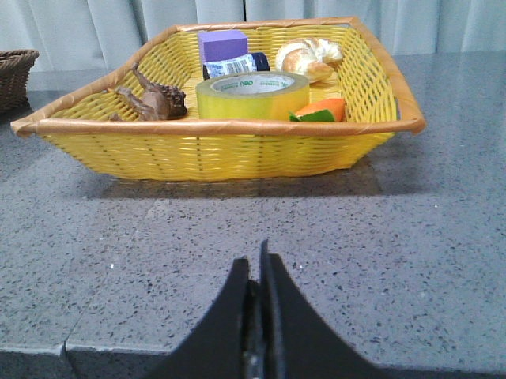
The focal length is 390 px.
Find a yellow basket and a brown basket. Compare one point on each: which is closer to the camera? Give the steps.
Yellow basket: pixel (192, 148), depth: about 29.3 cm
Brown basket: pixel (16, 62), depth: about 52.2 cm
Comparison: 29.3 < 52.2
Closer to the camera: yellow basket
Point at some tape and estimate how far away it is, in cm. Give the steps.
Pixel: (264, 95)
Edges: (197, 95), (308, 95)
Apparent size = 308 - 197 = 111 px
True size: about 10.3 cm
Depth = focal length * true size / apparent size = 390 * 10.3 / 111 = 36.2 cm
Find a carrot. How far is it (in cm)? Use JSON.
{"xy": [336, 104], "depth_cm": 39.5}
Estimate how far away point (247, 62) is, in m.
0.483
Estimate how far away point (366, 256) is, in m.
0.236
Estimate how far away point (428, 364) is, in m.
0.172
